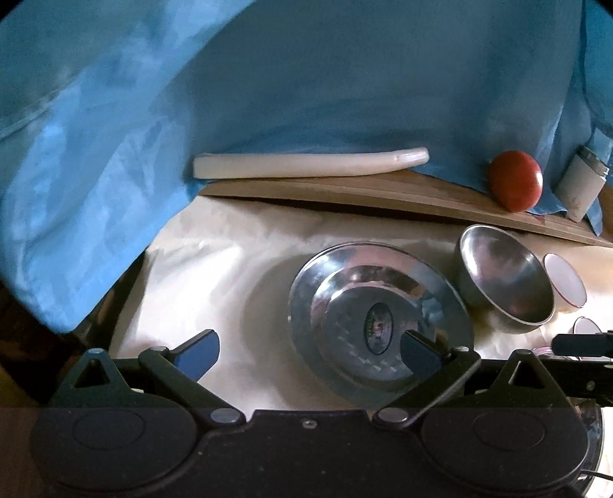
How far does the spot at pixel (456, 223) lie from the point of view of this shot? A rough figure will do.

31 cm

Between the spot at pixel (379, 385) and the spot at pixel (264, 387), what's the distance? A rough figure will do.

8 cm

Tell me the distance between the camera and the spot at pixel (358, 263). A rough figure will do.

26 cm

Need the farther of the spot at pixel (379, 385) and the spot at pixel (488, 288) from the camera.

The spot at pixel (488, 288)

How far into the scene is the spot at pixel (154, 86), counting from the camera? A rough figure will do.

10 cm

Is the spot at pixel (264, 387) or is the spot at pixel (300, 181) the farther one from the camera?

The spot at pixel (300, 181)

